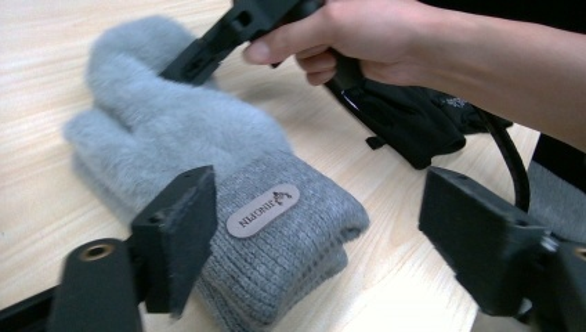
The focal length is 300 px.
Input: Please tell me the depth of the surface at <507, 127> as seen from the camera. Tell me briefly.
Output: Its depth is about 35 centimetres.
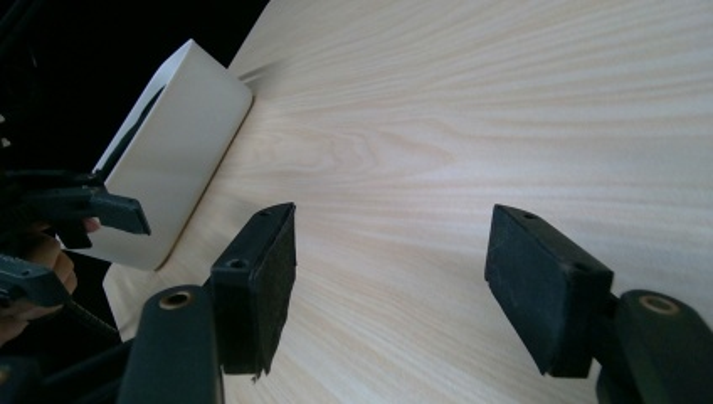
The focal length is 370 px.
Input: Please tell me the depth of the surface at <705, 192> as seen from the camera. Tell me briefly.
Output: Its depth is about 11 centimetres.
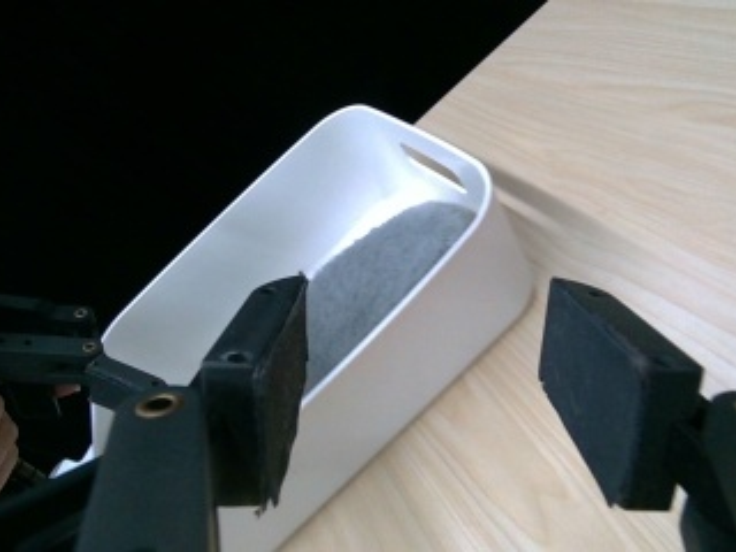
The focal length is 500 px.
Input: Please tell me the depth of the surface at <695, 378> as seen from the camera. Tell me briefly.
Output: Its depth is about 7 centimetres.
